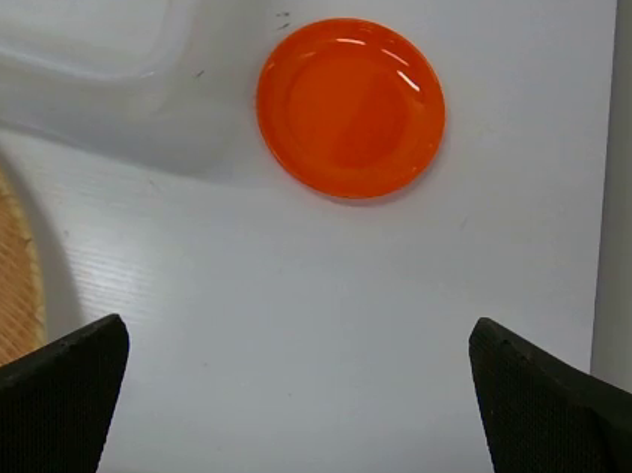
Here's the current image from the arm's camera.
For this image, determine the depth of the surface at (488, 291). Roughly 46.2 cm.
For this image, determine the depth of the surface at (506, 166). Roughly 48.4 cm.
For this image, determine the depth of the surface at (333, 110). Roughly 46.7 cm.
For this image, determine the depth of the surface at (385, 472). Roughly 42.6 cm.
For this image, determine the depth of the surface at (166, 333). Roughly 42.6 cm.
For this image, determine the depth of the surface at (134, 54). Roughly 46.2 cm.
